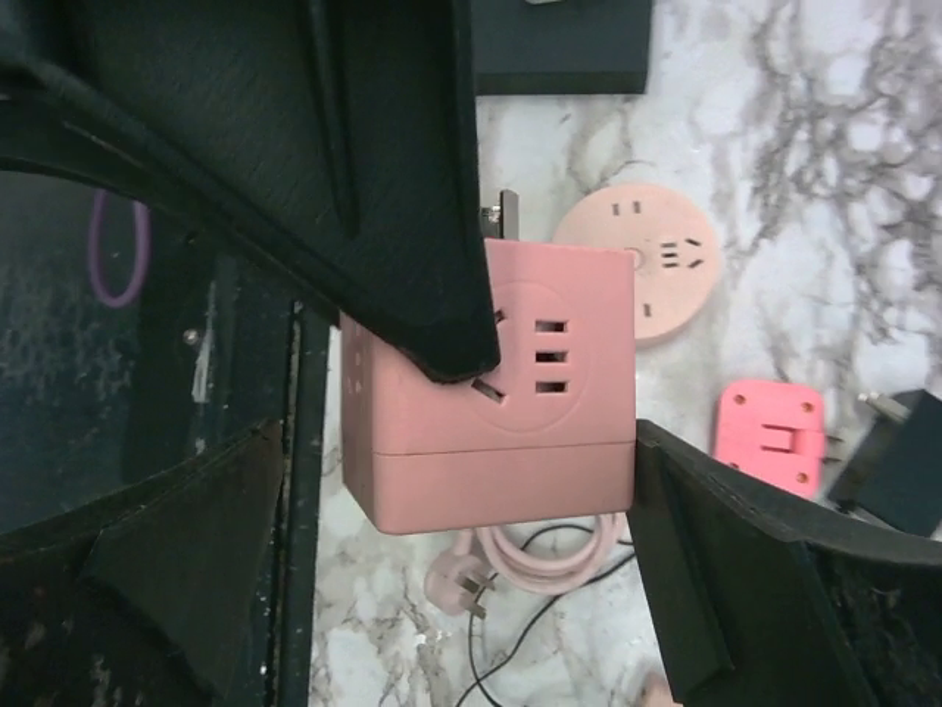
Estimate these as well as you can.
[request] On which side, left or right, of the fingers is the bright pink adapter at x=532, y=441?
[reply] right
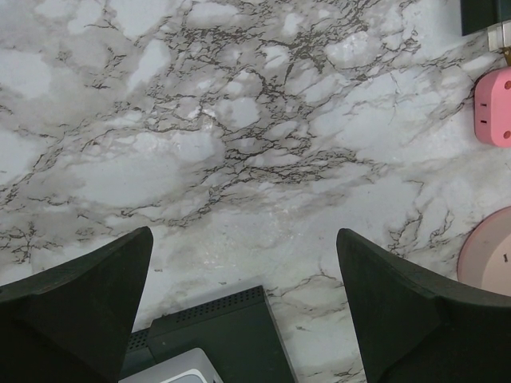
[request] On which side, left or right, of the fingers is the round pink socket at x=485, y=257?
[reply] right
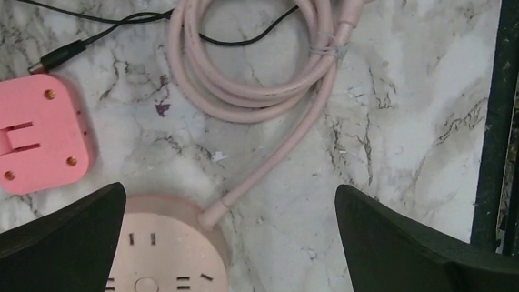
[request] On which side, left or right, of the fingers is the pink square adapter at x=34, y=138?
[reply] left
